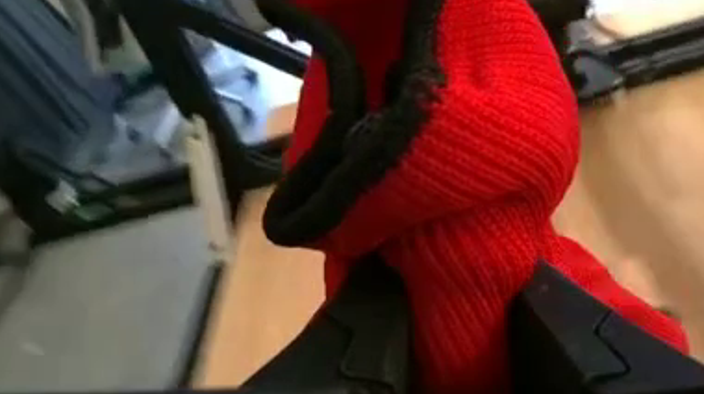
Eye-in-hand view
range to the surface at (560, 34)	22.3 inches
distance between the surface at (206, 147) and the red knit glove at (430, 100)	22.7 inches
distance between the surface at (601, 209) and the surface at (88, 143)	111.1 inches
